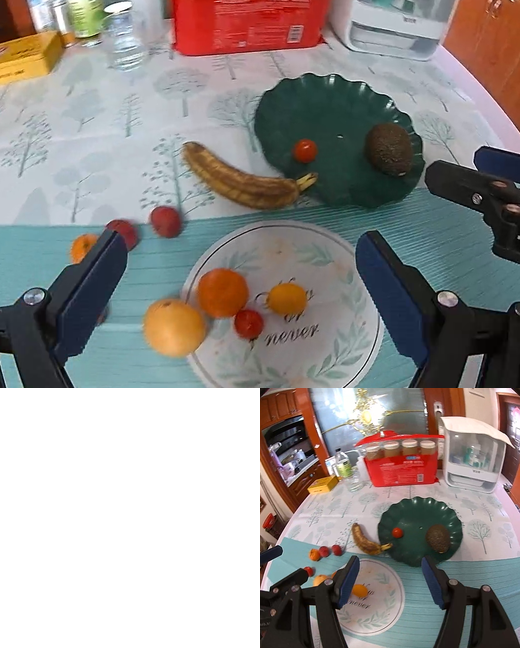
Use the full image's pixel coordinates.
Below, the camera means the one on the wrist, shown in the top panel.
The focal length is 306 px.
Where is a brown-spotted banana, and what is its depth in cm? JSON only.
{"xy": [240, 179], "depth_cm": 31.7}
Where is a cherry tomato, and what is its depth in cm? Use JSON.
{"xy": [304, 151], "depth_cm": 35.6}
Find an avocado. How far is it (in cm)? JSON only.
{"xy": [389, 148], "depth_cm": 34.0}
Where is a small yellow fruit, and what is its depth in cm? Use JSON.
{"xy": [287, 298], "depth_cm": 24.6}
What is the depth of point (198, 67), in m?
0.503
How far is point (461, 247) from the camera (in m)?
0.299
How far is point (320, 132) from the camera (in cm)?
40.5
